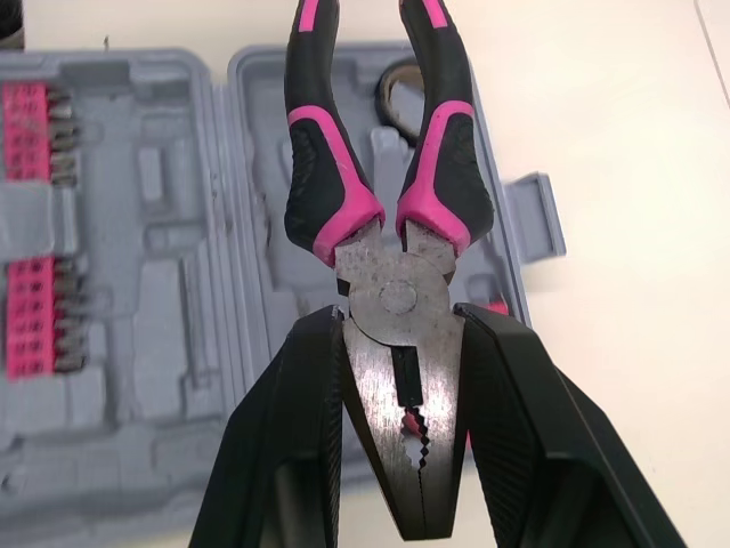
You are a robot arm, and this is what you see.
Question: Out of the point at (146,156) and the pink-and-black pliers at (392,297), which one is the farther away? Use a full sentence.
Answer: Seen from the camera, of the point at (146,156) and the pink-and-black pliers at (392,297) the further one is the point at (146,156).

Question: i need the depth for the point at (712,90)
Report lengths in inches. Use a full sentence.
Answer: Looking through the camera, the point at (712,90) is about 11.0 inches away.

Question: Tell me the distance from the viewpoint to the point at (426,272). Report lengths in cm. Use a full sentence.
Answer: The depth of the point at (426,272) is 9.2 centimeters.

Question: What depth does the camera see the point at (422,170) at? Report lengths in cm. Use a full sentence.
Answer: The z-distance from the camera to the point at (422,170) is 10.0 centimeters.

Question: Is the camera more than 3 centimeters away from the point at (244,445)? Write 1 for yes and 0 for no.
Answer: 1

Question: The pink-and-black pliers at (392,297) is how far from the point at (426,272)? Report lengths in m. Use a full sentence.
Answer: A string stretched from the point at (426,272) to the pink-and-black pliers at (392,297) would measure 0.009 meters.

